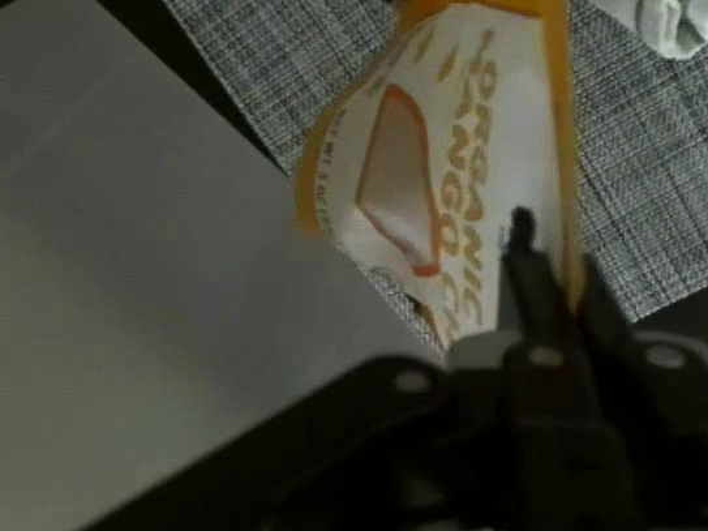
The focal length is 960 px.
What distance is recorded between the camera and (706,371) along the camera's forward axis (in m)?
0.13

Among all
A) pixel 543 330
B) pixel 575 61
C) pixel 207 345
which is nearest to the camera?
pixel 543 330

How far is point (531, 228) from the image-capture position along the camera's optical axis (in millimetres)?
166

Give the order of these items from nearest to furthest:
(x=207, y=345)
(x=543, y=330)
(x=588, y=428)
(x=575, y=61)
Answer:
1. (x=588, y=428)
2. (x=543, y=330)
3. (x=575, y=61)
4. (x=207, y=345)

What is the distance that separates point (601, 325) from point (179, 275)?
15.65 inches

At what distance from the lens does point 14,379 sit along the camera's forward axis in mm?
440

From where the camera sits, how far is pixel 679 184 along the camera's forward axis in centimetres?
38.3

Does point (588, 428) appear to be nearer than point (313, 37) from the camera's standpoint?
Yes

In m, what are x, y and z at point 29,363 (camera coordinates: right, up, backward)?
(-0.149, -0.045, -0.445)

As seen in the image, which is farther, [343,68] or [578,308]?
[343,68]

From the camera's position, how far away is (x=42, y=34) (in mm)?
581

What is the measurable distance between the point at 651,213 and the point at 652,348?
10.81 inches

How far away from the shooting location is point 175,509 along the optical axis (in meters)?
0.10

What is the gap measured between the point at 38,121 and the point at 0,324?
0.463 ft

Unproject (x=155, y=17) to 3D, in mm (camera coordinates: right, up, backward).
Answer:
(-78, 97, -372)

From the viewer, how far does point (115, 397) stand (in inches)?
18.06

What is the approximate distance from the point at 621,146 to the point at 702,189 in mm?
39

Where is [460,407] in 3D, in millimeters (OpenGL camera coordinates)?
(14, -18, -124)

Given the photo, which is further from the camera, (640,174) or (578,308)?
(640,174)

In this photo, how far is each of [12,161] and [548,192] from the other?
0.41 m

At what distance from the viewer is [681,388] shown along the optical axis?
121mm

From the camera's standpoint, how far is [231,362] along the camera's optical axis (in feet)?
1.62

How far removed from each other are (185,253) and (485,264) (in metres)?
0.36
